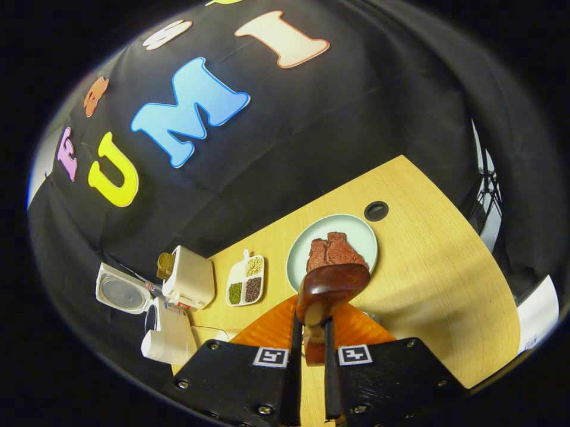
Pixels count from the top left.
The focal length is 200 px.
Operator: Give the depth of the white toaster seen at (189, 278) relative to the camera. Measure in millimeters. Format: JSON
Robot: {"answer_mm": 510}
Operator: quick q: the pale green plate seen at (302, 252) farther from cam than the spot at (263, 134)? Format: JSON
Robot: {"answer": false}
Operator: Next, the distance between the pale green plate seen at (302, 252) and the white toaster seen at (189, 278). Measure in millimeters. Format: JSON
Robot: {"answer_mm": 373}
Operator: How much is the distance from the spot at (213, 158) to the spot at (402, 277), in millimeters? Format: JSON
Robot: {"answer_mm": 598}
